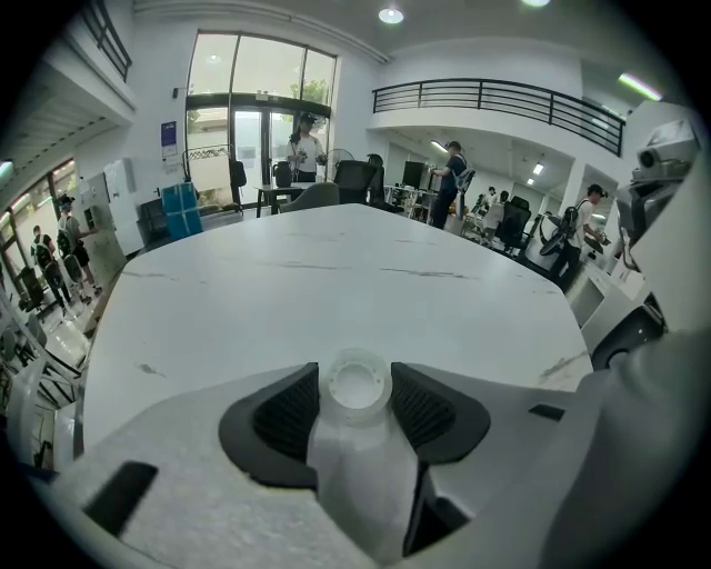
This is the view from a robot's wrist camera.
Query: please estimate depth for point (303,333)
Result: Approximately 138 millimeters.
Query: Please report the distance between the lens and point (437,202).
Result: Approximately 2622 millimeters.
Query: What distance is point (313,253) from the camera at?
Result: Approximately 256 millimeters.
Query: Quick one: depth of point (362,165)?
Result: Approximately 1335 millimeters.
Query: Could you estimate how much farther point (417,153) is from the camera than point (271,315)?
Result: Approximately 4748 millimeters.
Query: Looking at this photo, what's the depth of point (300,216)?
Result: Approximately 419 millimeters.
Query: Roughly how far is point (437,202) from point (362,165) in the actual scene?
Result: Approximately 1906 millimeters.
